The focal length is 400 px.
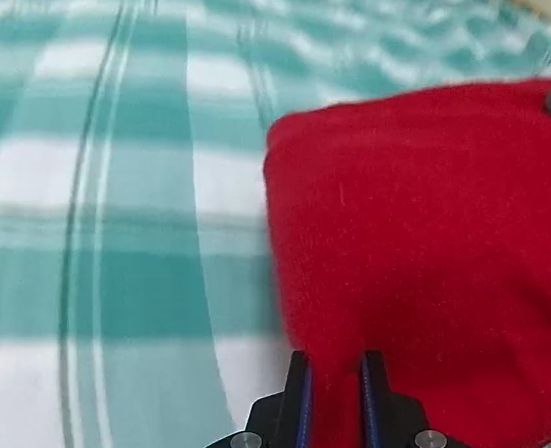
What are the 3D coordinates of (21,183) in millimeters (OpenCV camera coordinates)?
(-203, -36, 275)

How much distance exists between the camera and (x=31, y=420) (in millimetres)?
178

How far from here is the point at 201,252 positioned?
29.0 cm

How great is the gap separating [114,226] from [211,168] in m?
0.11

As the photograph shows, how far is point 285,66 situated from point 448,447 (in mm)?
529

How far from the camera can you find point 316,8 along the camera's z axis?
2.440 feet

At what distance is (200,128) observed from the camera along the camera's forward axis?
381 mm

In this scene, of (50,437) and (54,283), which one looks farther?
(54,283)

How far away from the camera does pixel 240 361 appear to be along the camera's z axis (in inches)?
9.64

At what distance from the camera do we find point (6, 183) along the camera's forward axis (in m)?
0.27

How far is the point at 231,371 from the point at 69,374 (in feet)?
0.33

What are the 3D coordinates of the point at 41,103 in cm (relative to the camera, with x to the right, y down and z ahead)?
(-23.0, -12.0, 33.5)

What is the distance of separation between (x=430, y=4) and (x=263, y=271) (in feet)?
3.50

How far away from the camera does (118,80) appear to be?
1.281ft

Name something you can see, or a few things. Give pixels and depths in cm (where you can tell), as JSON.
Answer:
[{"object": "red garment", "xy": [456, 245]}, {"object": "green-and-white checked bed", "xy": [31, 193], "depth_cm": 27.3}]

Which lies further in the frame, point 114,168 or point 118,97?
point 118,97

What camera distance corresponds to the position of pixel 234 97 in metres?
0.43

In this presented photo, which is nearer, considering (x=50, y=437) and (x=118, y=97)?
(x=50, y=437)
